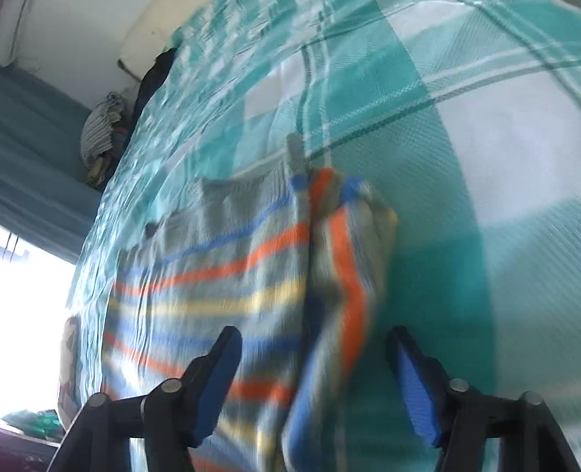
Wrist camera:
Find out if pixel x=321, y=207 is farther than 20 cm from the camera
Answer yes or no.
No.
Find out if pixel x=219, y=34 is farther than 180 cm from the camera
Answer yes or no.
No.
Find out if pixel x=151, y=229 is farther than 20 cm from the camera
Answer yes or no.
Yes.
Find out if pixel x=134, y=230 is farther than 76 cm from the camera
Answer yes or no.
No.
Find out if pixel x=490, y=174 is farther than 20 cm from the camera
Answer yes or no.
No.
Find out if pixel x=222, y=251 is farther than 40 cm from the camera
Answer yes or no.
No.
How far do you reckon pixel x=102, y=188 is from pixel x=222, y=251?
Approximately 227.9 cm.
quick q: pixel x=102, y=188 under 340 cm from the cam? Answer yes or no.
Yes.
